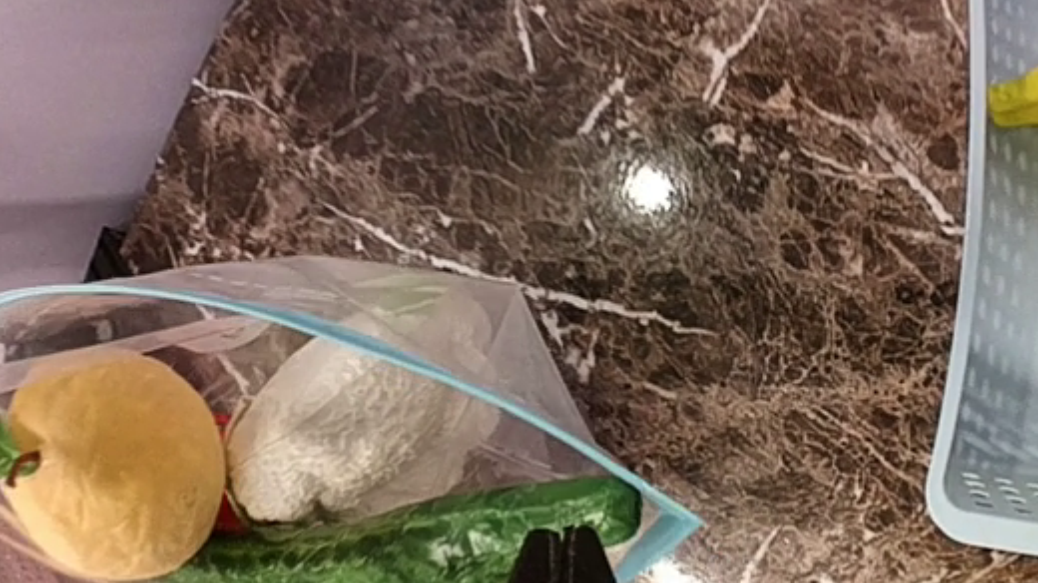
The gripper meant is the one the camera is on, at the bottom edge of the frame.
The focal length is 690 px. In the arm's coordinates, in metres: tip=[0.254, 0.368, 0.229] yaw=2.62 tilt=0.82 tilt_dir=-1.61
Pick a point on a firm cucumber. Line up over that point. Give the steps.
Firm cucumber: at (444, 552)
Going straight down, the gripper lands at: (784, 435)
Offset right in the image: about -0.047 m
Offset up in the image: about -0.013 m
Image right, in the arm's axes = (cos(yaw), sin(yaw)) = (cos(2.62), sin(2.62)) = (-0.867, 0.498)
Image up, in the arm's axes = (-sin(yaw), cos(yaw)) = (-0.498, -0.867)
Move = offset right * image right + offset up * image up = -0.047 * (-0.867, 0.498) + (-0.013) * (-0.498, -0.867) = (0.047, -0.012) m
Target = tip + move = (0.254, 0.368) + (0.047, -0.012) = (0.301, 0.356) m
Distance to move = sqrt(0.047^2 + (-0.012)^2) = 0.049 m
Lined up to begin with (within 0.02 m)? 0.049 >= 0.02, so no
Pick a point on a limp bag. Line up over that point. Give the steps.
Limp bag: at (376, 388)
Going straight down, the gripper lands at: (784, 435)
Offset right in the image: about -0.089 m
Offset up in the image: about 0.024 m
Image right, in the arm's axes = (cos(yaw), sin(yaw)) = (cos(2.62), sin(2.62)) = (-0.867, 0.498)
Image up, in the arm's axes = (-sin(yaw), cos(yaw)) = (-0.498, -0.867)
Move = offset right * image right + offset up * image up = -0.089 * (-0.867, 0.498) + 0.024 * (-0.498, -0.867) = (0.065, -0.065) m
Target = tip + move = (0.254, 0.368) + (0.065, -0.065) = (0.319, 0.303) m
Distance to move = sqrt(0.065^2 + (-0.065)^2) = 0.092 m
Lined up to begin with (within 0.02 m)? 0.092 >= 0.02, so no
